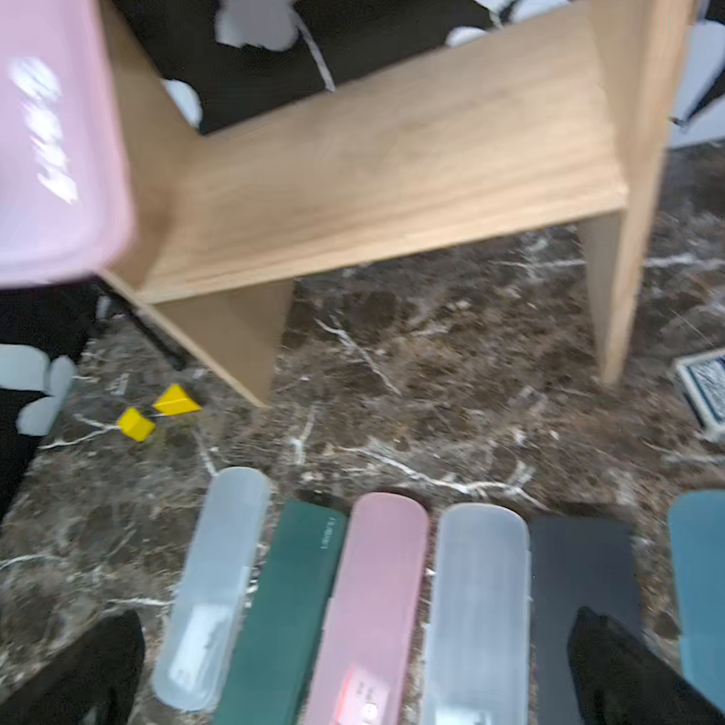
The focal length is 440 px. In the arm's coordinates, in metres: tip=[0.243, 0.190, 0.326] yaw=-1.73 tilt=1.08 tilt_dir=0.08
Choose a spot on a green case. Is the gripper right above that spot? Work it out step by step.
Green case: at (274, 653)
Where the gripper would land: (516, 674)
Gap right in the image: about -0.204 m
Gap up in the image: about 0.014 m
Image right, in the arm's axes = (cos(yaw), sin(yaw)) = (cos(-1.73), sin(-1.73)) = (-0.159, -0.987)
Image up, in the arm's axes = (-sin(yaw), cos(yaw)) = (0.987, -0.159)
Move = gap right * image right + gap up * image up = -0.204 * (-0.159, -0.987) + 0.014 * (0.987, -0.159) = (0.046, 0.199) m
Target = tip + move = (0.243, 0.190) + (0.046, 0.199) = (0.289, 0.389) m
Length of the move = sqrt(0.046^2 + 0.199^2) = 0.204 m
Lined up (within 0.02 m)? 0.204 >= 0.02, so no
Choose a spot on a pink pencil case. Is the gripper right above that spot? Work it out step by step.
Pink pencil case: at (362, 661)
Where the gripper would land: (516, 674)
Gap right in the image: about -0.122 m
Gap up in the image: about 0.009 m
Image right, in the arm's axes = (cos(yaw), sin(yaw)) = (cos(-1.73), sin(-1.73)) = (-0.159, -0.987)
Image up, in the arm's axes = (-sin(yaw), cos(yaw)) = (0.987, -0.159)
Move = gap right * image right + gap up * image up = -0.122 * (-0.159, -0.987) + 0.009 * (0.987, -0.159) = (0.028, 0.119) m
Target = tip + move = (0.243, 0.190) + (0.028, 0.119) = (0.271, 0.309) m
Length of the move = sqrt(0.028^2 + 0.119^2) = 0.122 m
Lined up (within 0.02 m)? 0.122 >= 0.02, so no
